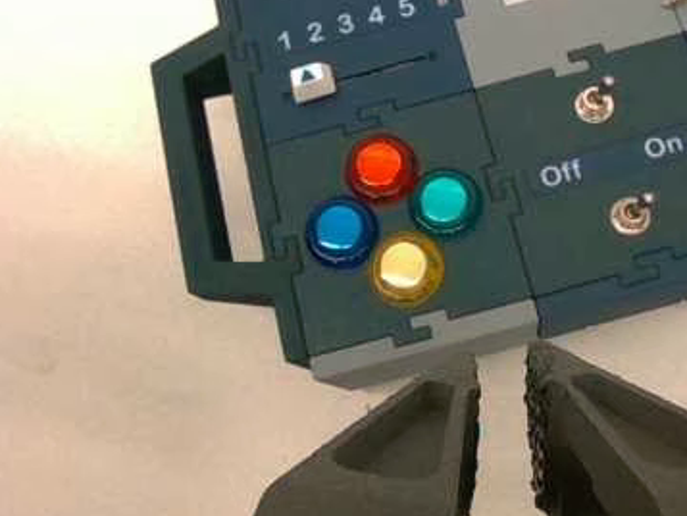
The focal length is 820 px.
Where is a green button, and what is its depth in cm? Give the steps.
Location: (445, 203)
Opposite edges: (412, 203), (480, 203)
Size in the image = 480 - 412 = 68 px
True size ≈ 2.9 cm
Distance = focal length × true size / size in the image = 820 × 2.9 / 68 = 35.0 cm
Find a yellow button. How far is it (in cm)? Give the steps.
Location: (407, 268)
Opposite edges: (407, 233), (407, 305)
Size in the image = 305 - 233 = 72 px
True size ≈ 3.0 cm
Distance = focal length × true size / size in the image = 820 × 3.0 / 72 = 34.2 cm
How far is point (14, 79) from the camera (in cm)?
49.4
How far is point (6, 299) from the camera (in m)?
0.46
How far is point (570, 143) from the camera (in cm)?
36.3
